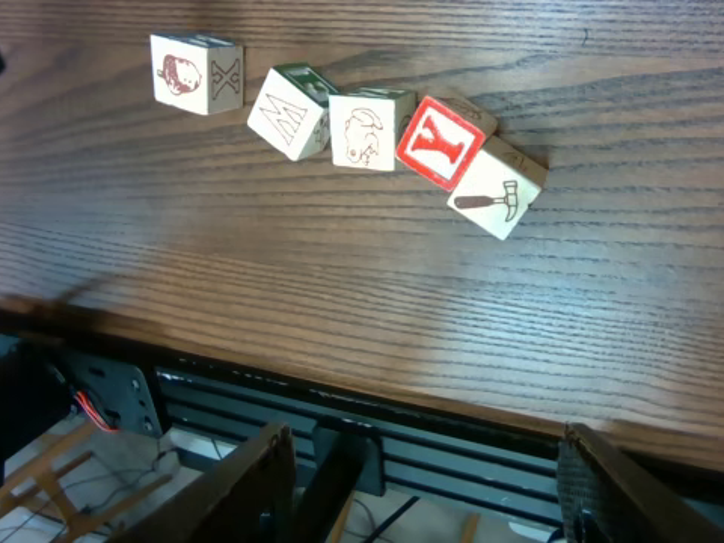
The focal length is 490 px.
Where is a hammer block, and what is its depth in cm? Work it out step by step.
Pixel: (496, 190)
Endpoints: (475, 222), (521, 153)
Apparent size = √((521 − 475)² + (222 − 153)²) = 83 px
Actual size ≈ 3.7 cm
Distance from the camera = focal length × actual size / apparent size = 490 × 3.7 / 83 = 21.8 cm
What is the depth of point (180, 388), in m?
0.348
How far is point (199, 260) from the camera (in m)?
0.314
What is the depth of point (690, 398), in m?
0.250
